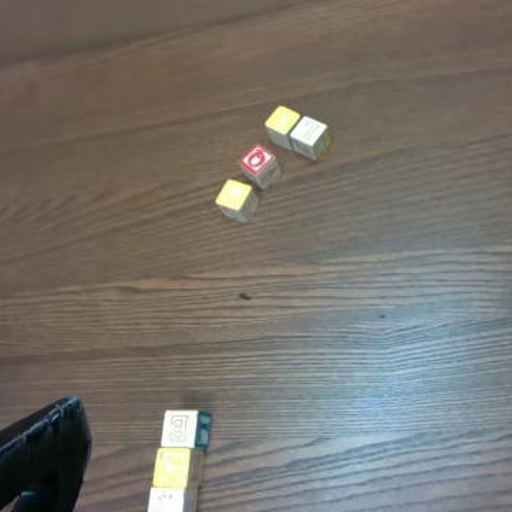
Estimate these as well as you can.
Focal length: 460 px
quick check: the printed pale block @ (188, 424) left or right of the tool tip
left
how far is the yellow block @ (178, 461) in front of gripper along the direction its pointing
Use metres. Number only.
0.202
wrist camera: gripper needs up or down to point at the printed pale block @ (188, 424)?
down
